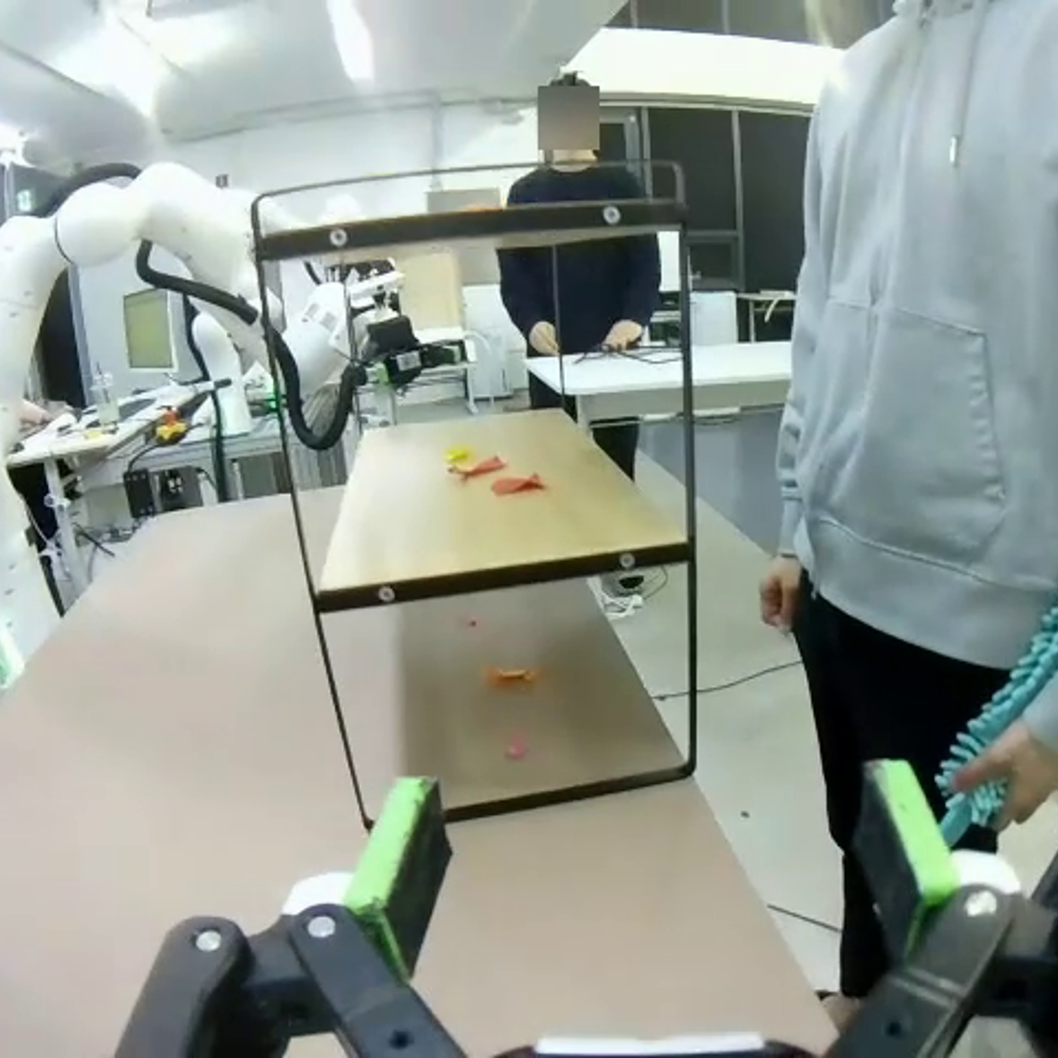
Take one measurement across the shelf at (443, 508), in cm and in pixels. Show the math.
Actual span: about 20.2 cm
Edges: (335, 523), (632, 482)
Span in pixels = sqrt((632 - 335)^2 + (523 - 482)^2) = 300 px
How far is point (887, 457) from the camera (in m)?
0.607
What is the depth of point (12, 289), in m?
0.775
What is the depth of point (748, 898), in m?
0.388
